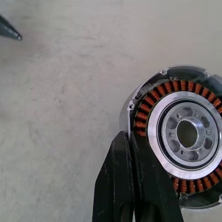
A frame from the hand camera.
Comparing how far pixel [117, 169] and the motor housing located at [188, 134] are from the camera, the farther is the motor housing located at [188, 134].
Pixel [174, 150] sits 112 millimetres from the camera.
Of pixel [16, 166] and pixel [20, 77], the camera is farther from pixel [20, 77].
The z-distance from the camera to pixel [28, 132] is 172 millimetres.
The image puts pixel [3, 194] at a depth of 152 millimetres.
Pixel [185, 149] sits 109 millimetres from the camera.
